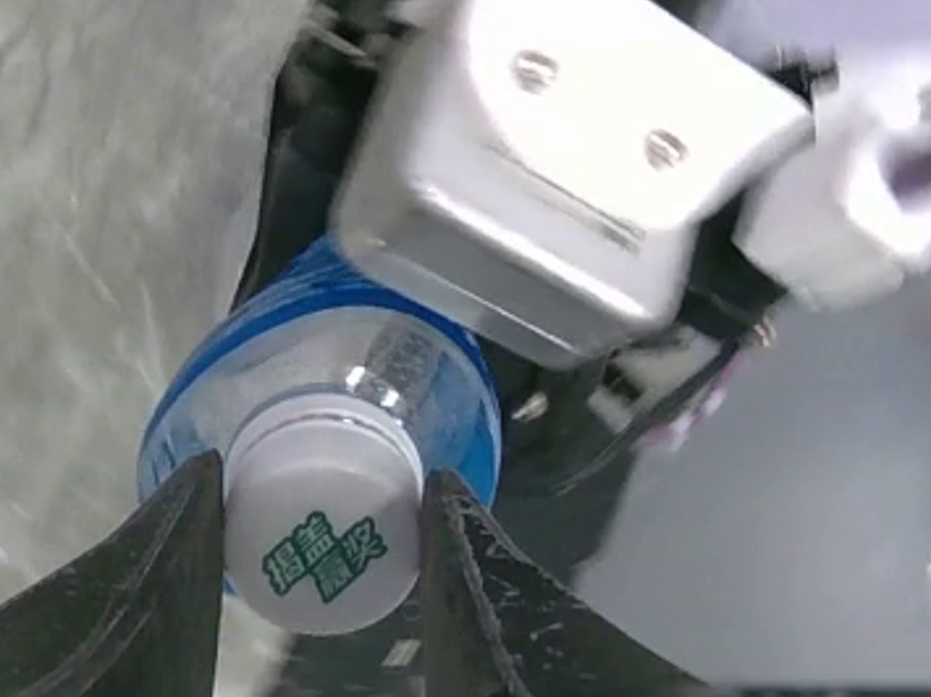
Q: Bucketing x into two bins where bin 0 is the left half, which does the white cap near (318, 467) fall in, column 1 or column 0?
(1) column 1
(2) column 0
A: 2
Q: Would a person facing the camera need to reach to their right to get the white cap near (318, 467)?
(1) yes
(2) no
A: 1
